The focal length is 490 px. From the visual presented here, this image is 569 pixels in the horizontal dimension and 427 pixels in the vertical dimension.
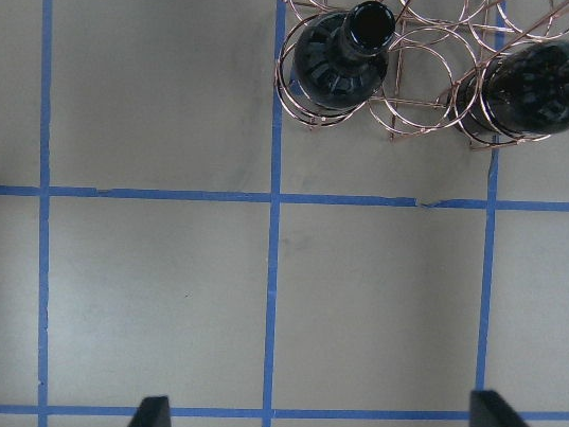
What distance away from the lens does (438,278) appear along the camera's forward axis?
21.29 inches

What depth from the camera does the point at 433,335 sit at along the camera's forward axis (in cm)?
54.4

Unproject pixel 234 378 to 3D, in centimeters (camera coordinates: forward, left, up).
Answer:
(53.7, 5.5, -18.2)

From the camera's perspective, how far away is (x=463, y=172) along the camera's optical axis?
0.54 meters

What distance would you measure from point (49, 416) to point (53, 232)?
20.3 centimetres

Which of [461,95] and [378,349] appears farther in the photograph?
[378,349]

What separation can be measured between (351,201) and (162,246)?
0.21m

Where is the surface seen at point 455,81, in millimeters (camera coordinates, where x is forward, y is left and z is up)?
(532, -185, 144)

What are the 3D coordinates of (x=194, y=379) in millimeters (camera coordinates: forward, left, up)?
(535, 99, -183)

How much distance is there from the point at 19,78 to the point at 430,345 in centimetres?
52.7

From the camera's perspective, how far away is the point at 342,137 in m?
0.53

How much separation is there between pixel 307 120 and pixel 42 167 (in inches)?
11.21

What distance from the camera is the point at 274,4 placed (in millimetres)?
518

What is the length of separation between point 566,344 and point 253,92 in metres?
0.45

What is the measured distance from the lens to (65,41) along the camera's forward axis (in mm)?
511

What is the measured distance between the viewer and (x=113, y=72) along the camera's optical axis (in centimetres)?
51.5

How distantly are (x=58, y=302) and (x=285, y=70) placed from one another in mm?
347

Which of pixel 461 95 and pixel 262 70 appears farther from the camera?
pixel 262 70

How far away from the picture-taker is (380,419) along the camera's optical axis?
21.51 inches

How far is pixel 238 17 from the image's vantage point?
0.52 metres
